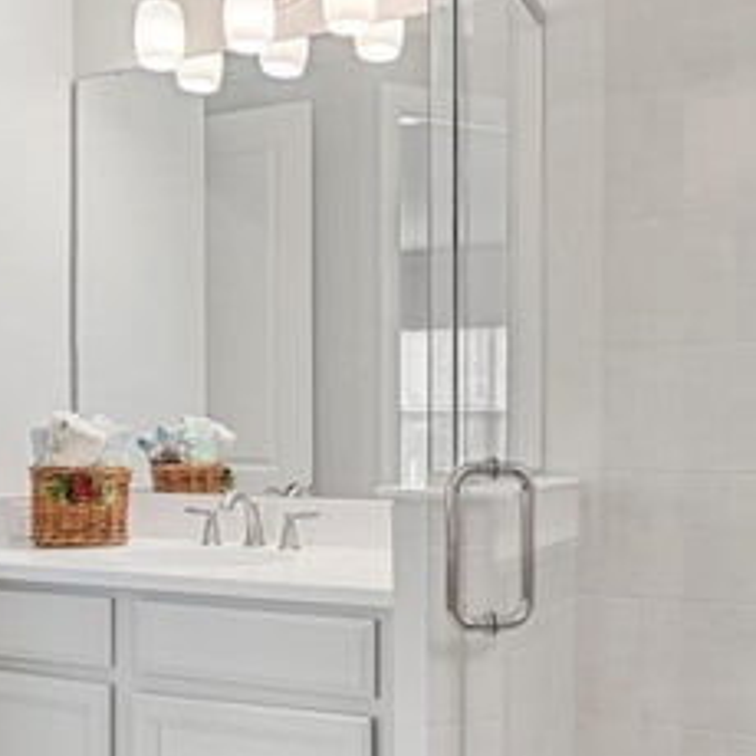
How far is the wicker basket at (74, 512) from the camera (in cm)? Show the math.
Endpoints: (28, 507), (130, 507)
Physical span ≈ 21.7 cm
Span in pixels = 130 - 28 = 102 px
Focal length ≈ 1030 px
Distance from the camera = focal length · physical span / span in pixels = 1030 · 21.7 / 102 = 219.1 cm
